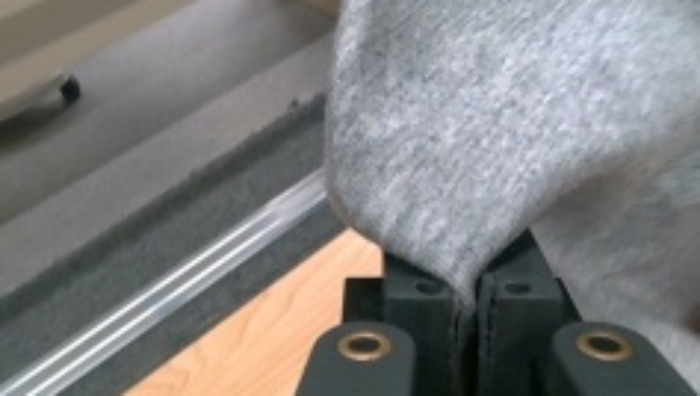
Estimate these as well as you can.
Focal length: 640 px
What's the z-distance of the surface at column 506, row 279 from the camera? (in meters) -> Roughly 0.085 m from the viewpoint.
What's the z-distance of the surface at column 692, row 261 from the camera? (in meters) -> Roughly 0.157 m from the viewpoint.
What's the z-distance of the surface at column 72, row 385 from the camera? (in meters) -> Roughly 1.140 m from the viewpoint.
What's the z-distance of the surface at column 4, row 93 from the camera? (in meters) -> Roughly 1.200 m from the viewpoint.
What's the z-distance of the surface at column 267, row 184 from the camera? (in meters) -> Roughly 1.393 m from the viewpoint.
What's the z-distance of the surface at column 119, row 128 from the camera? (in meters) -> Roughly 1.619 m from the viewpoint.
